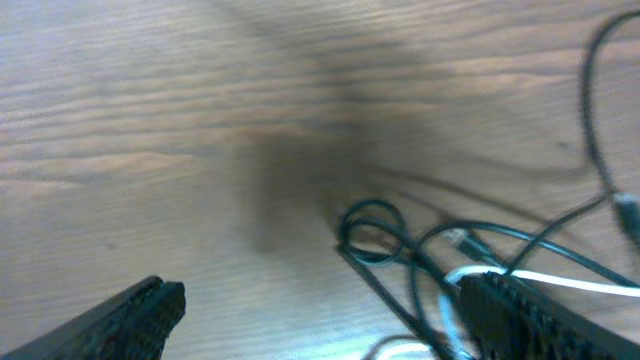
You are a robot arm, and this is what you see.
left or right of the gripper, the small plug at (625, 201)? right
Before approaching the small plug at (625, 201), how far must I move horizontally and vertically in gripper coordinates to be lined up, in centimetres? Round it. 21 centimetres right and 4 centimetres down
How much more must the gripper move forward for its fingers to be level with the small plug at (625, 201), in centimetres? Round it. 12 centimetres
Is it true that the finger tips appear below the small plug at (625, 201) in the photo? yes
